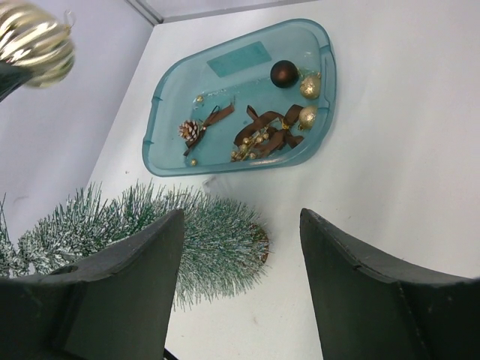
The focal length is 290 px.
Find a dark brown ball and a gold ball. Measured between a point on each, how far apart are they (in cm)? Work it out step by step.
Dark brown ball: pixel (283, 74), depth ~ 50.3 cm
Gold ball: pixel (307, 115), depth ~ 45.9 cm
Gap in the image plane ~ 8.7 cm
Depth gap = 50.3 - 45.9 = 4.4 cm
Distance = sqrt(gap in the image plane**2 + depth gap**2) = sqrt(8.7**2 + 4.4**2) = 9.7 cm
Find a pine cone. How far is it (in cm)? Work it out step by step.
Pixel: (189, 130)
Edge pixels: (182, 137), (197, 122)
Size in pixels = sqrt((197 - 182)**2 + (137 - 122)**2) = 21 px
True size ~ 4.3 cm
Depth = focal length * true size / size in pixels = 290 * 4.3 / 21 = 59.4 cm
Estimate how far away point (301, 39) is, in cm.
47.2
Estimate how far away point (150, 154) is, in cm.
57.2
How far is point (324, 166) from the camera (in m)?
0.457
